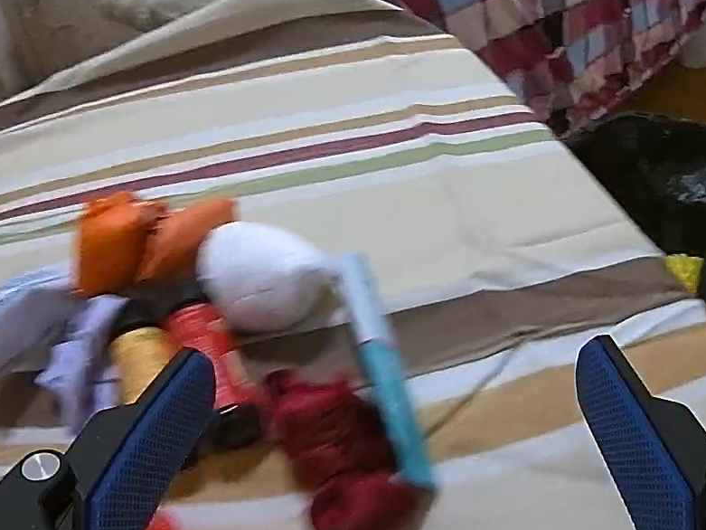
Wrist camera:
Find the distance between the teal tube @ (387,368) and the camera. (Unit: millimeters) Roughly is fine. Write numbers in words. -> One hundred seventy-five millimetres
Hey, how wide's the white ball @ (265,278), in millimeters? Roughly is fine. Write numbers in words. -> Fifty-four millimetres
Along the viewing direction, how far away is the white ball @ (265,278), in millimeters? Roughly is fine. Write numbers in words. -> One hundred ninety-seven millimetres
